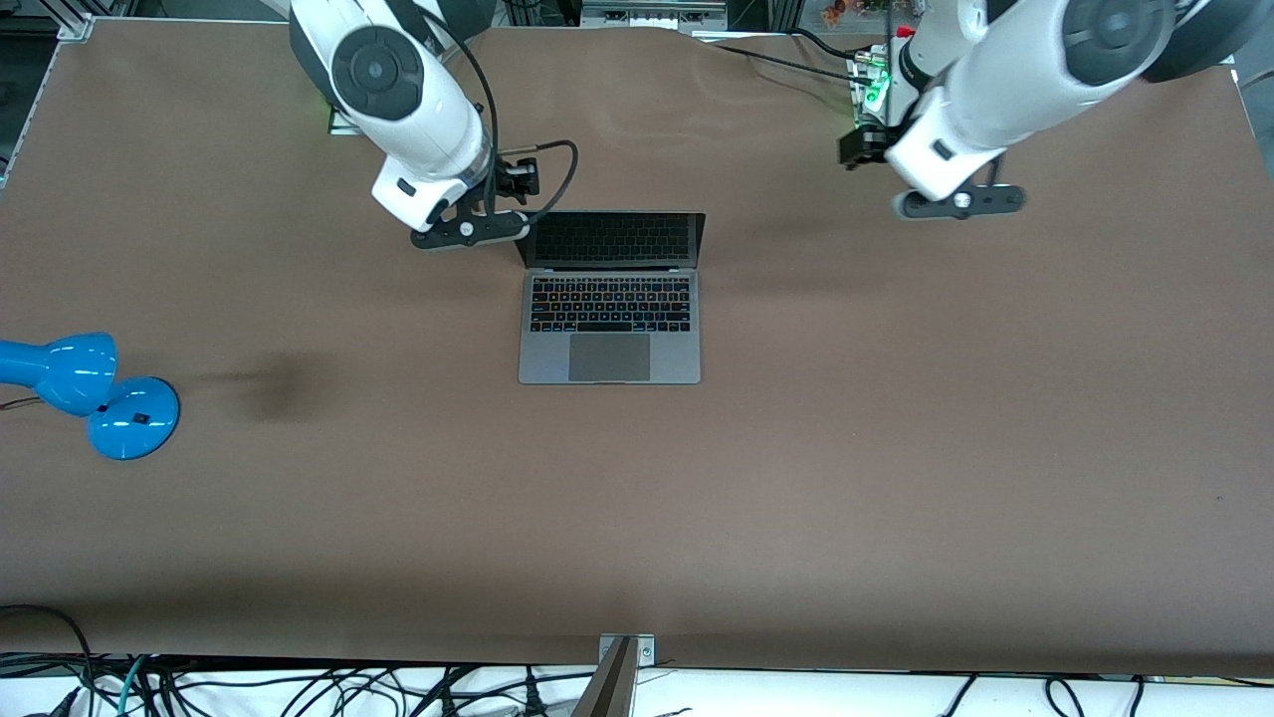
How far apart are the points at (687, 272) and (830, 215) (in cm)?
29.3
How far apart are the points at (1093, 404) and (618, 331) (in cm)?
80.3
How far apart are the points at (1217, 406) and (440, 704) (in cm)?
132.4
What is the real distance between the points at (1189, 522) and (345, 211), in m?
1.51
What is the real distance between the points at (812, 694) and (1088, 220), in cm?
97.1
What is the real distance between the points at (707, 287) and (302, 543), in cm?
77.8
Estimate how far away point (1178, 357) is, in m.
1.11
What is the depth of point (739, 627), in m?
0.97
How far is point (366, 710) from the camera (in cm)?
94.1
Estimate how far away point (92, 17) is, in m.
1.35
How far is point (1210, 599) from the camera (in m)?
0.99
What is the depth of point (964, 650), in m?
0.96
